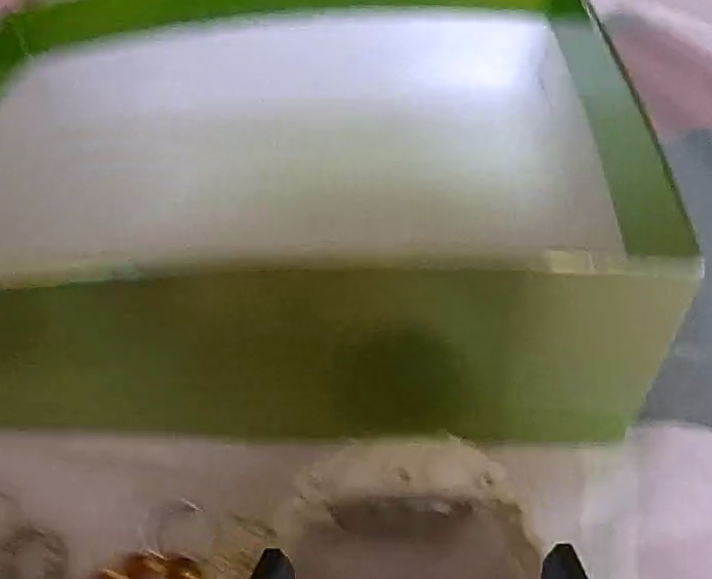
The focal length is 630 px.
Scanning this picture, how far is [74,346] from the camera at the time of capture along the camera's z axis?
146mm

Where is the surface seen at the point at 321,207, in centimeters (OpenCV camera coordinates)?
(-1.3, -3.1, 24.0)

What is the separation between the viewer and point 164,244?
236mm

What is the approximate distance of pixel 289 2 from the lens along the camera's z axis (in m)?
0.27

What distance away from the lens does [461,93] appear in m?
0.29

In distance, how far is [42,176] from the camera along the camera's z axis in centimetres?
28.1

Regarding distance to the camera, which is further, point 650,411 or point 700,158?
point 700,158

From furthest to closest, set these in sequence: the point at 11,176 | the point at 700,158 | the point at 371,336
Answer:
the point at 11,176 → the point at 700,158 → the point at 371,336

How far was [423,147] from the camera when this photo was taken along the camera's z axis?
261 millimetres

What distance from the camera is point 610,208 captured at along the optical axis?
0.585 feet

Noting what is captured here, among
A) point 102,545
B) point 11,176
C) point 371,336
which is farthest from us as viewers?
point 11,176

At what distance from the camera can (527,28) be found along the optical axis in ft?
0.89

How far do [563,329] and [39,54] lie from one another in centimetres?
30.0

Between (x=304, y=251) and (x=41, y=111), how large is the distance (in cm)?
19.8

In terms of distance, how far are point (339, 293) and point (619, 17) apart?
11.94 inches

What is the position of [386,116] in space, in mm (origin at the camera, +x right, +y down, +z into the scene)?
(13, -79, 278)

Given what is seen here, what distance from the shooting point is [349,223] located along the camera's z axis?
232 mm

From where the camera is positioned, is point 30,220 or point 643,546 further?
point 30,220

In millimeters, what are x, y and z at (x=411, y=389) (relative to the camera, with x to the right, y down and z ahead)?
(13, 24, 150)

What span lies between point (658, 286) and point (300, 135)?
0.625 ft

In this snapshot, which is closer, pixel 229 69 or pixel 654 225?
pixel 654 225

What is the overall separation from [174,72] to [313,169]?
0.11 meters

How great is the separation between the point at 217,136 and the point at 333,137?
5.4 centimetres
